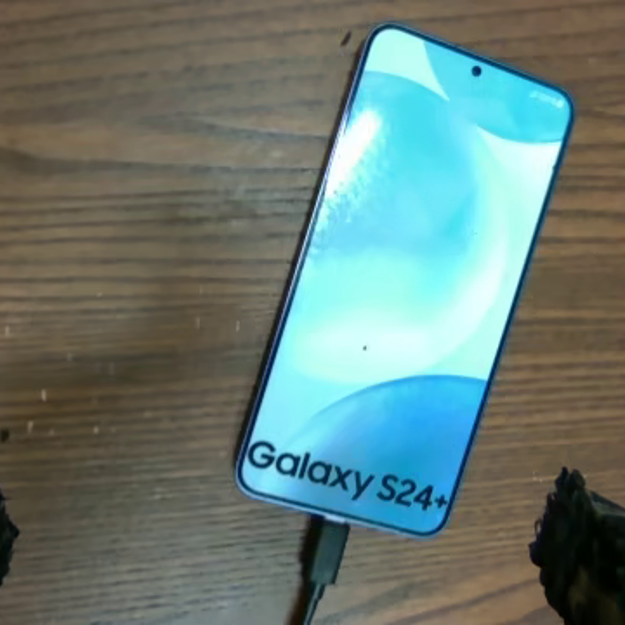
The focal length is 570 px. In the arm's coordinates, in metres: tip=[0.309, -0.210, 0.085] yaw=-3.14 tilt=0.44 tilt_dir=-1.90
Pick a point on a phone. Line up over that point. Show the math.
Phone: pixel (414, 287)
Going straight down, the gripper lands at: (238, 404)
Offset right in the image ≈ 0.056 m
Offset up in the image ≈ 0.039 m
Image right, in the arm's axes = (cos(yaw), sin(yaw)) = (cos(-3.14), sin(-3.14)) = (-1.000, -0.002)
Image up, in the arm's axes = (-sin(yaw), cos(yaw)) = (0.002, -1.000)
Move = offset right · image right + offset up · image up = 0.056 · (-1.000, -0.002) + 0.039 · (0.002, -1.000) = (-0.056, -0.039) m
Goal = tip + move = (0.309, -0.210) + (-0.056, -0.039) = (0.253, -0.249) m
Length of the move = √((-0.056)² + (-0.039)²) = 0.068 m
Already lined up (within 0.02 m)? 0.068 ≥ 0.02, so no
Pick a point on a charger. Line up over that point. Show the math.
Charger: pixel (322, 559)
Going straight down, the gripper lands at: (238, 404)
Offset right in the image ≈ 0.028 m
Offset up in the image ≈ -0.052 m
Image right, in the arm's axes = (cos(yaw), sin(yaw)) = (cos(-3.14), sin(-3.14)) = (-1.000, -0.002)
Image up, in the arm's axes = (-sin(yaw), cos(yaw)) = (0.002, -1.000)
Move = offset right · image right + offset up · image up = 0.028 · (-1.000, -0.002) + (-0.052) · (0.002, -1.000) = (-0.028, 0.052) m
Goal = tip + move = (0.309, -0.210) + (-0.028, 0.052) = (0.281, -0.158) m
Length of the move = √((-0.028)² + 0.052²) = 0.059 m
Already lined up (within 0.02 m)? 0.059 ≥ 0.02, so no
